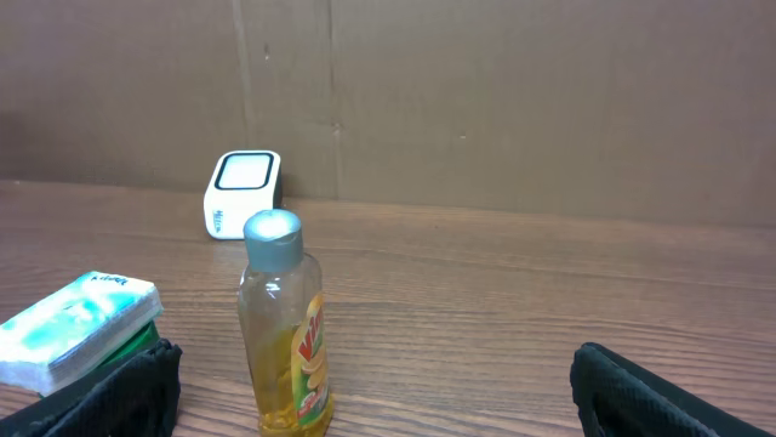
Looking down the gripper's axis, the fingertips are behind the yellow bottle by 106 mm.
The side of the gripper that the yellow bottle is on is the left.
